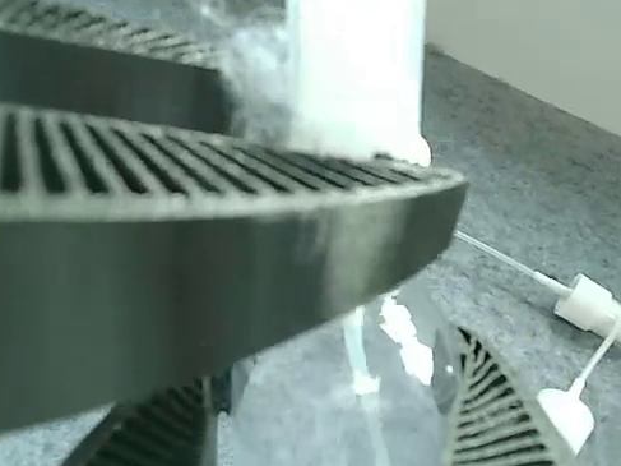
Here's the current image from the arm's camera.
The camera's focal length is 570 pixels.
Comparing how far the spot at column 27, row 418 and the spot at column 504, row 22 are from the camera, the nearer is the spot at column 27, row 418.
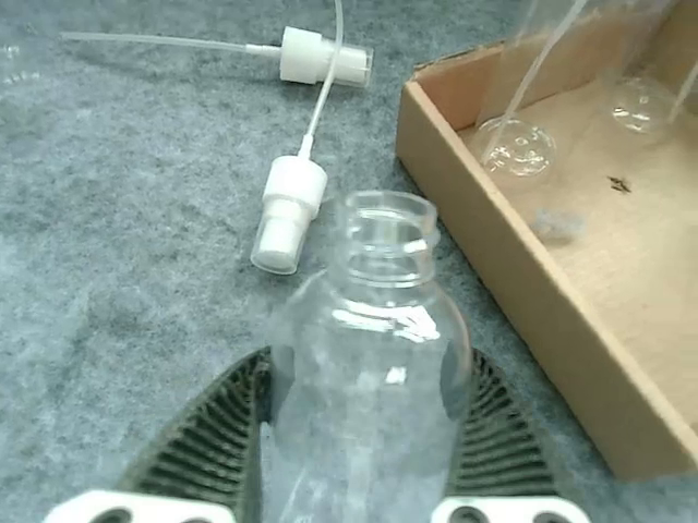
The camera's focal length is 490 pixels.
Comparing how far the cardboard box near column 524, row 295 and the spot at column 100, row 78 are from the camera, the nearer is the cardboard box near column 524, row 295.
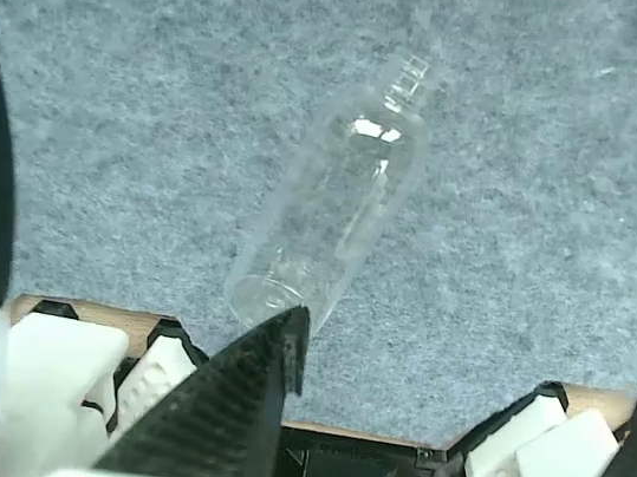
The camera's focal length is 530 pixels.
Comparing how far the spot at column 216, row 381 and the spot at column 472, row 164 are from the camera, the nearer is the spot at column 216, row 381.
